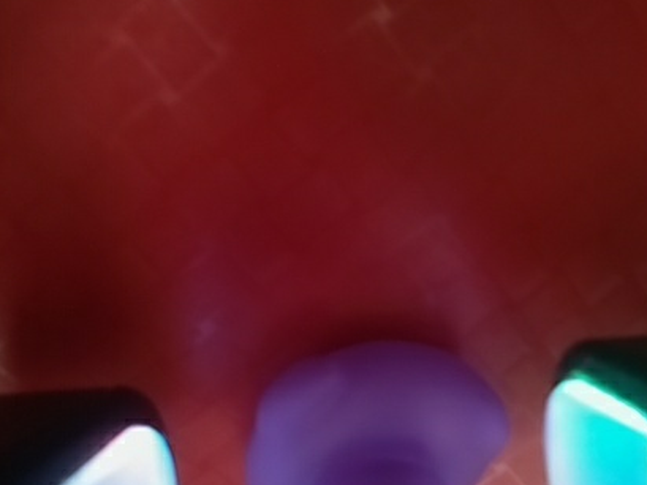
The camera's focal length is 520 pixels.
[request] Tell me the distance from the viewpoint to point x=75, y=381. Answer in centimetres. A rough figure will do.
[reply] ~7 centimetres
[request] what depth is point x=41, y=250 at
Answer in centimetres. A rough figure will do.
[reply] ~7 centimetres
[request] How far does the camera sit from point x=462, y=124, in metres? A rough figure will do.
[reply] ~0.06 metres
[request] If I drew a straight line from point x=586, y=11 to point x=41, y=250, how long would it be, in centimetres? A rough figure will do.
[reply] ~7 centimetres
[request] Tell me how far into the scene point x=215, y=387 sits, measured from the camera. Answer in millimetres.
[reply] ~75 millimetres
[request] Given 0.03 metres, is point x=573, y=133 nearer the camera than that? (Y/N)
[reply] N
